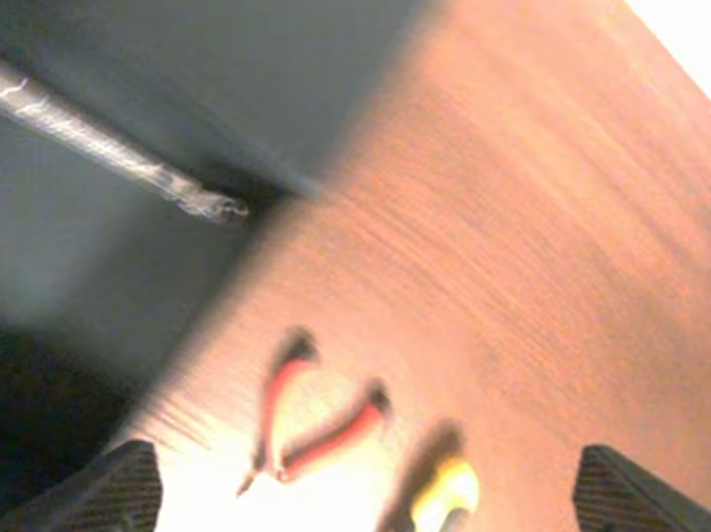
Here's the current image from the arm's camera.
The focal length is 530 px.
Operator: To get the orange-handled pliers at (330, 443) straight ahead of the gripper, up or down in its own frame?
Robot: down
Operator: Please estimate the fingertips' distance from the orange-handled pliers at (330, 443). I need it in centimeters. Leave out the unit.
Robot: 24.0
